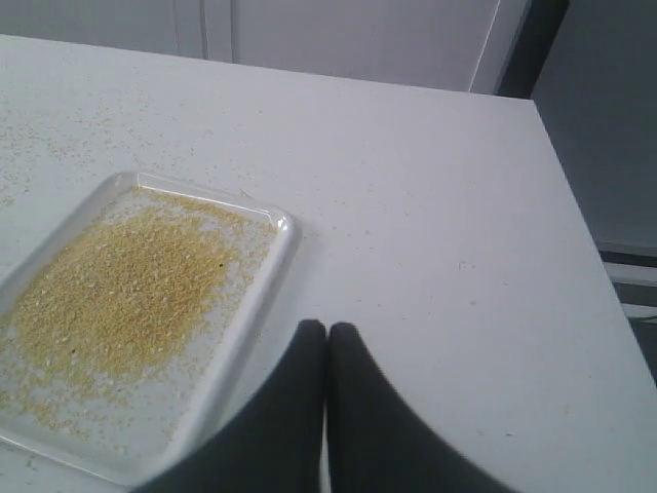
* **measured depth of the tray seen at <278, 248>:** 46 centimetres.
* **depth at the spot at <37, 177>:** 50 centimetres.
* **the spot at <567, 160> depth estimate:** 102 centimetres.
* **viewer distance to the spot at <215, 51>:** 101 centimetres.
* **the spot at <538, 152> distance to camera:** 60 centimetres.
* **distance from the spot at <464, 328> to the tray seen at <278, 248>:** 17 centimetres.
